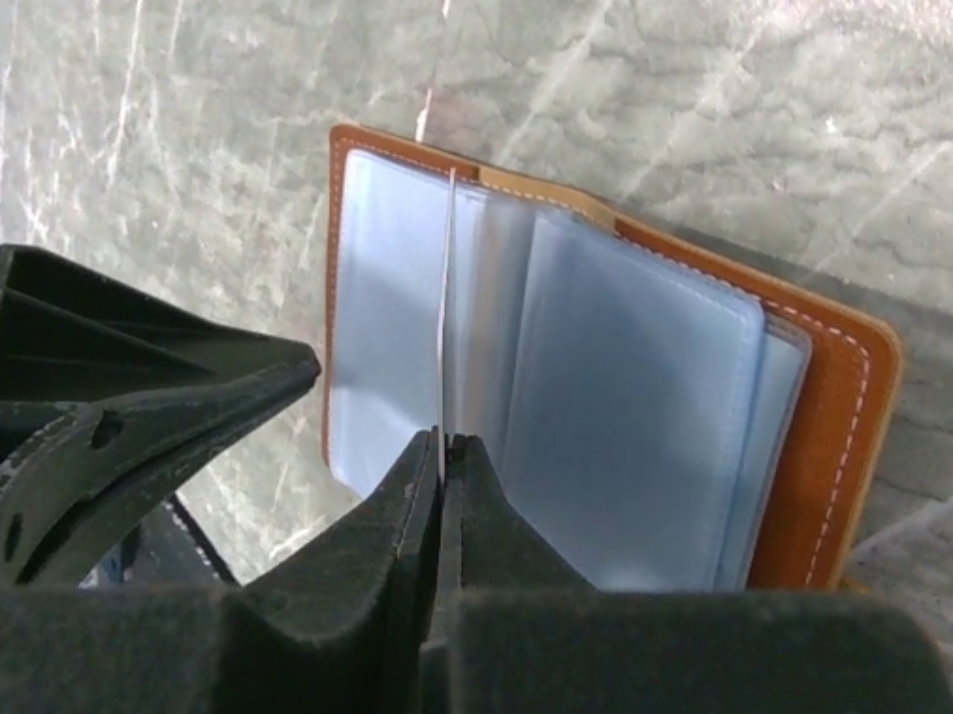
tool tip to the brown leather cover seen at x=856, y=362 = 7 cm.
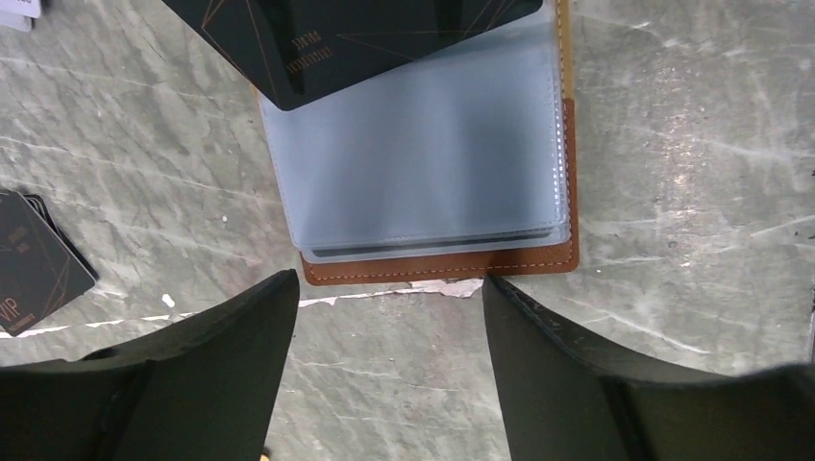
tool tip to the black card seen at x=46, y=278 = 18 cm.
